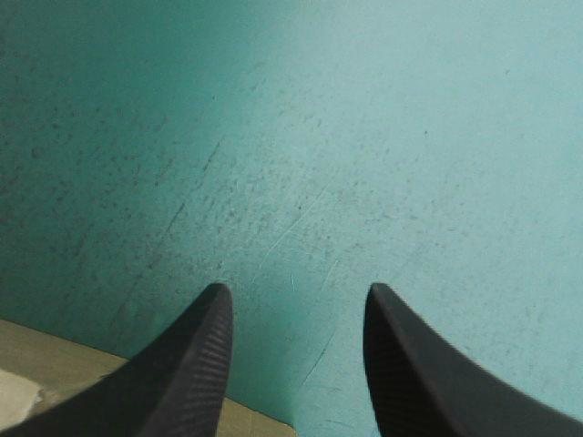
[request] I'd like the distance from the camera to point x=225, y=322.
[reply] 0.11 meters
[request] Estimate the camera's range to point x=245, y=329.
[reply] 0.32 meters
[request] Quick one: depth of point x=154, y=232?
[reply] 0.33 meters
